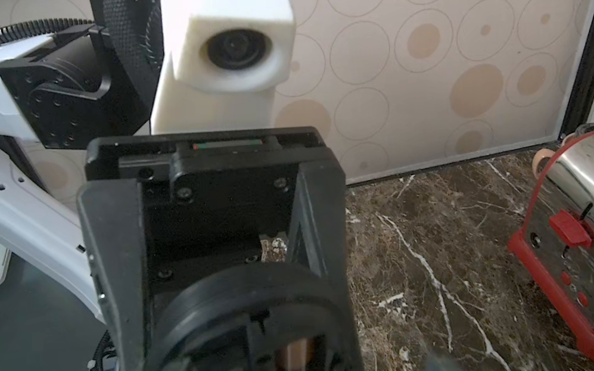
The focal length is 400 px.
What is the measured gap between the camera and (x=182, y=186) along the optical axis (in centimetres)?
15.8

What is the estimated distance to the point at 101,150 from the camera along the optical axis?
158 millimetres

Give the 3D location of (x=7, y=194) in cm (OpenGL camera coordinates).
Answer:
(-27.0, -0.6, -38.6)

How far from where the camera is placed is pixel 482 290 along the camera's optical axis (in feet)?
1.795

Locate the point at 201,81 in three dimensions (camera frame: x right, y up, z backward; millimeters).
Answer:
(-29, 30, -122)

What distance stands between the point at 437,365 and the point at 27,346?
647 mm

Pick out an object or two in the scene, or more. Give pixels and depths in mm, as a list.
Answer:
- copper-coloured battery (291, 358): 117 mm

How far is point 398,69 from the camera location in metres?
0.678

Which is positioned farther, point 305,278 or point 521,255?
point 521,255

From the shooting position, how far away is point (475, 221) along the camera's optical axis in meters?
0.635

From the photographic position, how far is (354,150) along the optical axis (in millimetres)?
768

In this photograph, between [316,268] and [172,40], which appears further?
[316,268]

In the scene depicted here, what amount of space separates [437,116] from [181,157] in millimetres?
678

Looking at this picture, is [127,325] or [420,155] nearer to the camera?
[127,325]

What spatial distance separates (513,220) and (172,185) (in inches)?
24.06

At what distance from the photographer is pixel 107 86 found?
0.762 feet

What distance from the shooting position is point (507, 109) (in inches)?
30.24
